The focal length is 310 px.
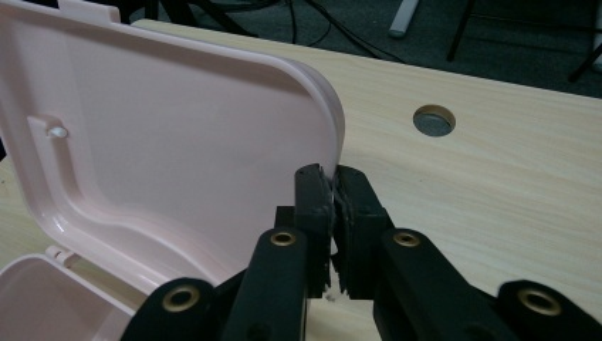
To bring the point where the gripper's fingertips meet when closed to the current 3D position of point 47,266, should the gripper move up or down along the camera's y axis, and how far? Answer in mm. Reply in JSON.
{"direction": "down", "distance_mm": 63}

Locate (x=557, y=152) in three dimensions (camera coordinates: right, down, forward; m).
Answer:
(0.278, -0.019, 0.331)

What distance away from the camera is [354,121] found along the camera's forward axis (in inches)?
15.29

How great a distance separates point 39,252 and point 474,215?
49.1 cm

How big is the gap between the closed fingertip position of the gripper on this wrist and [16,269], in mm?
241

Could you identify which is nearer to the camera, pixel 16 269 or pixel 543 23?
pixel 16 269

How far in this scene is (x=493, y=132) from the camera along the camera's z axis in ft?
1.159

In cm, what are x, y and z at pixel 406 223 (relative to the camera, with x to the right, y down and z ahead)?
(11.0, 5.5, 31.8)

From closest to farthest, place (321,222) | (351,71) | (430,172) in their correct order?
1. (321,222)
2. (430,172)
3. (351,71)

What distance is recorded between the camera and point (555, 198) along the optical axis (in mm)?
309

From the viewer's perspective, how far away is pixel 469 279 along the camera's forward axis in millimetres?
285

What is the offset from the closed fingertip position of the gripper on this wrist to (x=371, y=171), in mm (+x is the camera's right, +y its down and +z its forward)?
(72, -5, 239)

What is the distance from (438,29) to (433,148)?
1.192 metres

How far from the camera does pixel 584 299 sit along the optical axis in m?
0.266

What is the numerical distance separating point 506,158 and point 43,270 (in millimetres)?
438

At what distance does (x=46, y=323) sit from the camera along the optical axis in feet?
0.830

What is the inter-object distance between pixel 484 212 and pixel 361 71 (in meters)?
0.237

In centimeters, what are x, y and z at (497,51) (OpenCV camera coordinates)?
(77.7, -46.6, 120.7)

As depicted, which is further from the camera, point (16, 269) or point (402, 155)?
point (402, 155)

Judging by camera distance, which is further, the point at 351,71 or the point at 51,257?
the point at 351,71

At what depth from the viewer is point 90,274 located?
339mm

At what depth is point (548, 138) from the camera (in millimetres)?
340

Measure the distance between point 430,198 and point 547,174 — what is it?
0.406ft

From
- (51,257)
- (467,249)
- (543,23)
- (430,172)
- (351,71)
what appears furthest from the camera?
(543,23)

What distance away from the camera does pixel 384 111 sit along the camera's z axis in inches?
15.34

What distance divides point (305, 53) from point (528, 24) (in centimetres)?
128.5

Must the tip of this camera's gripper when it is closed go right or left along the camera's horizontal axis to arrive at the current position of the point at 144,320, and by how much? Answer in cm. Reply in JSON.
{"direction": "left", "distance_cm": 3.5}
